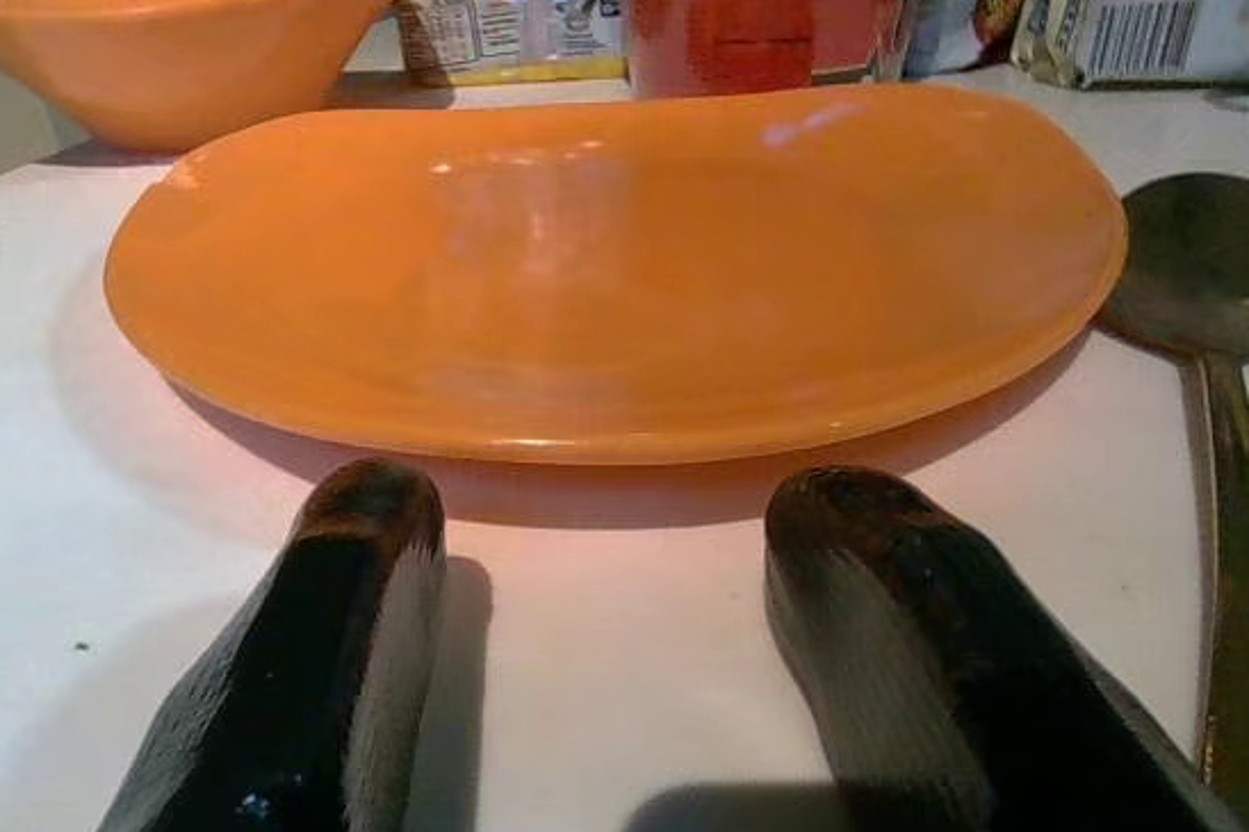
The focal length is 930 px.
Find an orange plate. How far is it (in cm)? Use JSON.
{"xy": [703, 279], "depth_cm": 19.7}
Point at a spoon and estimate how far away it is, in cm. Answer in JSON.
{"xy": [1188, 297], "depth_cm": 15.9}
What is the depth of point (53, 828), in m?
0.09
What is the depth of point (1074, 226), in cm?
17.5
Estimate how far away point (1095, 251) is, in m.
0.16
